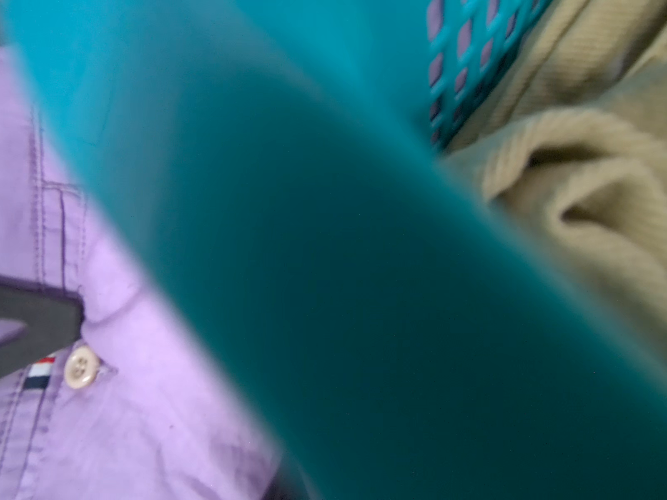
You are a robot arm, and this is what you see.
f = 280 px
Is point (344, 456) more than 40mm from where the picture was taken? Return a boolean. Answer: true
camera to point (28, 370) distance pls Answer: 95mm
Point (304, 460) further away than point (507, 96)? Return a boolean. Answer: false
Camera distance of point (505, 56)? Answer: 102mm
